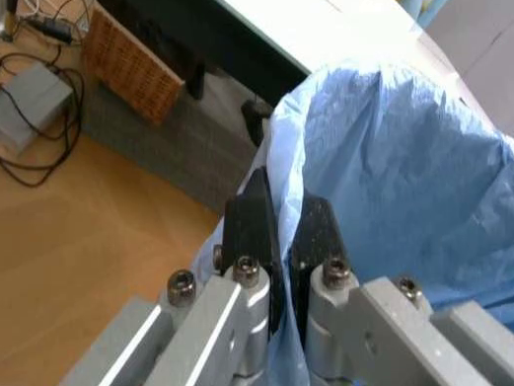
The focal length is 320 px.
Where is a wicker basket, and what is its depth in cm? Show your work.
Location: (117, 58)
Edges: (108, 85), (144, 46)
Size in the image = √((144 − 108)² + (85 − 46)²) = 53 px
Actual size ≈ 16.5 cm
Distance = focal length × actual size / size in the image = 320 × 16.5 / 53 = 99.6 cm
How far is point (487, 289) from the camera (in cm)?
20.5
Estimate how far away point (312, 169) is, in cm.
18.4
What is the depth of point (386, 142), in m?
0.19
